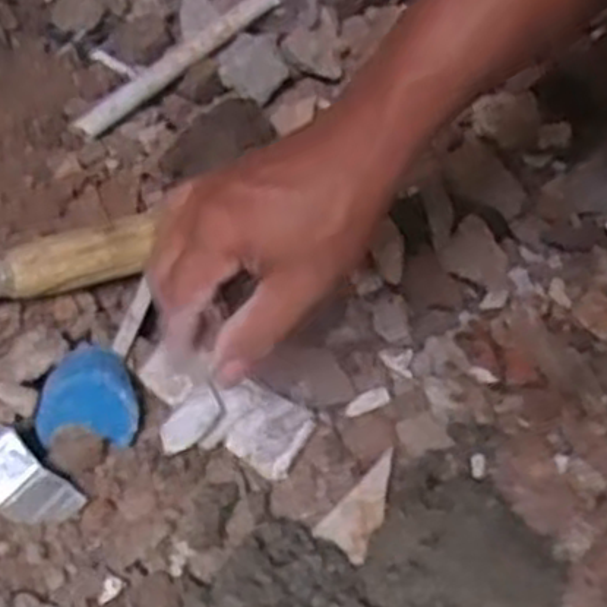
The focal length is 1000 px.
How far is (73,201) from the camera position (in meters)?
0.612

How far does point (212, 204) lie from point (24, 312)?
0.637 ft

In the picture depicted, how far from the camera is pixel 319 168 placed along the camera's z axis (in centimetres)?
41.4

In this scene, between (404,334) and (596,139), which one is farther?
(596,139)

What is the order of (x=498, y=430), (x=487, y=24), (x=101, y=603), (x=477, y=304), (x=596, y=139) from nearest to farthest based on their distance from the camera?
1. (x=487, y=24)
2. (x=101, y=603)
3. (x=498, y=430)
4. (x=477, y=304)
5. (x=596, y=139)

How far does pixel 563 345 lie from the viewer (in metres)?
0.590

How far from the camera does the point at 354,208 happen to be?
416 millimetres

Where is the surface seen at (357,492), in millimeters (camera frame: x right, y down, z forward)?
(26, 92, 512)

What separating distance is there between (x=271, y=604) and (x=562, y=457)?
17.5 cm

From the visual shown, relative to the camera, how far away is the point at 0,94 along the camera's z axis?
64.8 centimetres

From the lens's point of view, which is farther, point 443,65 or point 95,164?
point 95,164

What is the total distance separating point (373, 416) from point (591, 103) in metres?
0.284

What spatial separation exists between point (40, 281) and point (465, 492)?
0.819 ft

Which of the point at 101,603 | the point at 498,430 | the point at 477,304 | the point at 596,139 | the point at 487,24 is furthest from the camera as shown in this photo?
the point at 596,139

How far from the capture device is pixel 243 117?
63.3 cm

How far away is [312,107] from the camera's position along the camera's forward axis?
676 millimetres

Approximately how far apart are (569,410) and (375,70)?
232 millimetres

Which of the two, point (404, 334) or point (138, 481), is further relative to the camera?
point (404, 334)

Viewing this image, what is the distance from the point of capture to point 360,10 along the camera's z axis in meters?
0.737

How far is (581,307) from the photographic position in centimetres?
60.2

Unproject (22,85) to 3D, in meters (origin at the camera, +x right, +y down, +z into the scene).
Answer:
(-0.192, -0.149, 0.657)

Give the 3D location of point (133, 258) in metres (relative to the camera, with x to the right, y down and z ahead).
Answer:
(-0.098, -0.026, 0.570)

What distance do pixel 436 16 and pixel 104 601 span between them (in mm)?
309
